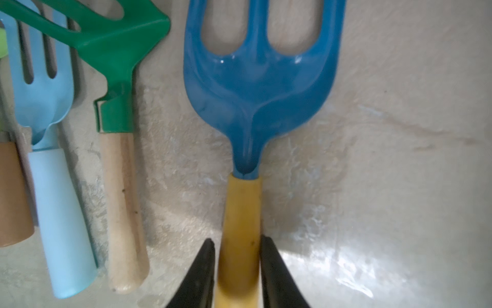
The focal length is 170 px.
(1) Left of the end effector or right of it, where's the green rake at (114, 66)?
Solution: left
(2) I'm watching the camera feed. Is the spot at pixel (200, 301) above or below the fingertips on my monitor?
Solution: below
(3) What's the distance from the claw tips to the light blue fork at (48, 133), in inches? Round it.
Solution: 6 inches
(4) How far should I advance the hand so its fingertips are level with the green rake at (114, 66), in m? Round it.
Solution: 0.04 meters
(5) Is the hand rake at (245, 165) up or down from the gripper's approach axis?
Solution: up
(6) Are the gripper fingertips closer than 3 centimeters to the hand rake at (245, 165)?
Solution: no
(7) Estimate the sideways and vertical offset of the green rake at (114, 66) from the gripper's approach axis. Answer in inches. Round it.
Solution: 3 inches to the left, 3 inches up
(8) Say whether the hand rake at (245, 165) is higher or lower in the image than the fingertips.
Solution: higher
